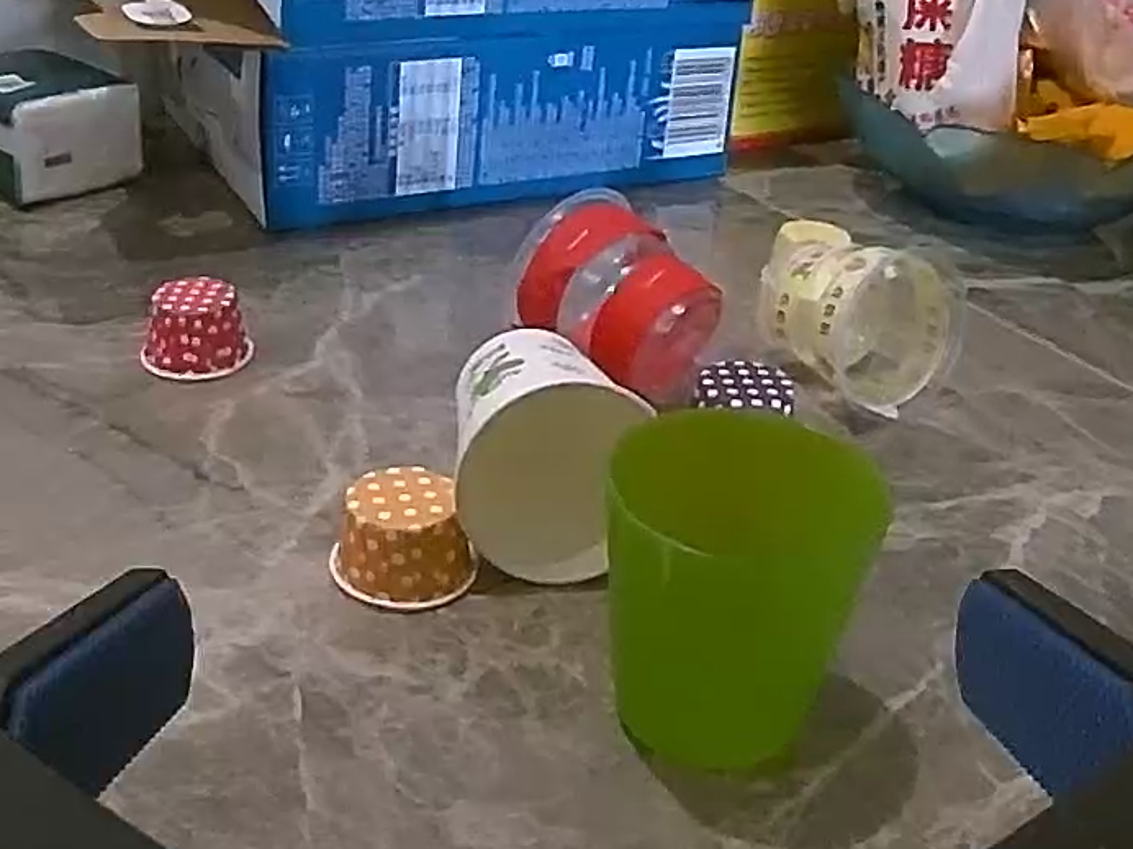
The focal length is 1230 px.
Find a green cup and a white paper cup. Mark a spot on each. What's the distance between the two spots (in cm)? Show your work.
Green cup: pixel (713, 624), depth ≈ 29.6 cm
White paper cup: pixel (539, 409), depth ≈ 38.0 cm
Offset in the image plane ≈ 6.5 cm
Depth offset = 38.0 − 29.6 = 8.4 cm
Distance = √(offset in the image plane² + depth offset²) = √(6.5² + 8.4²) = 10.6 cm
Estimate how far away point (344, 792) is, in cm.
30.7
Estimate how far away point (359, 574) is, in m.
0.38
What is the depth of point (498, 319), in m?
0.58
